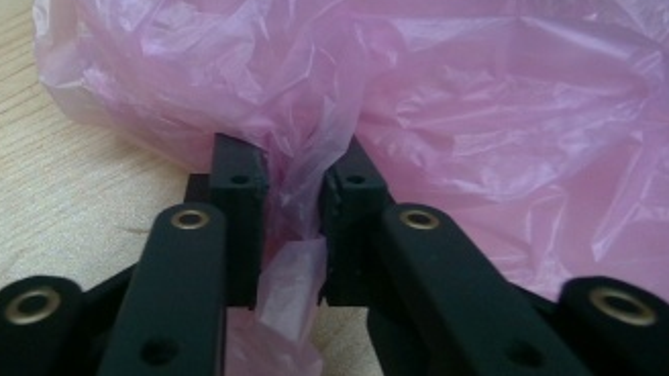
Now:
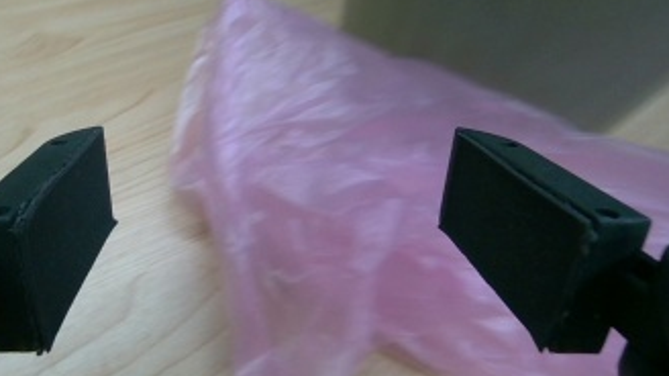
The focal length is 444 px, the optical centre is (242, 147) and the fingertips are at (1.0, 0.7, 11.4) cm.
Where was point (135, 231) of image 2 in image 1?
[15, 179]
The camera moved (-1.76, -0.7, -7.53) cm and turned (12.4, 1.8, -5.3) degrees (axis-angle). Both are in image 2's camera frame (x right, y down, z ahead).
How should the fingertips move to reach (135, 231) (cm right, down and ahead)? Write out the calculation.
In image 1: (15, 179)
Lens distortion: small
Without the rotation = (15, 179) rotated by (-12.4, -1.8, 5.3) degrees = (-18, 257)
Disparity in x = -18 - 135 = -153 px
Pixels from centre = -18 - 242 = -260 px
Depth = (focal length × move right - pixels from centre × move ahead) / disparity = (444 × (-1.76) - (-260) × (-7.53)) / (-153) = (-781.44 - 1957.8) / (-153) = -2739.24 / (-153) = 17.9 cm
Right of the camera = (x - centre x) × depth / focal length = (135 - 242) × 17.9 / 444 = -4.3 cm
Down from the camera = (y - centre y) × depth / focal length = (231 - 147) × 17.9 / 444 = 3.4 cm
From the fingertips = (right, down, depth) - fingertips = (-4.3, 3.4, 17.9) - (1.0, 0.7, 11.4) = (-5.3, 2.7, 6.5) cm
Is that point where the fingertips would close? no
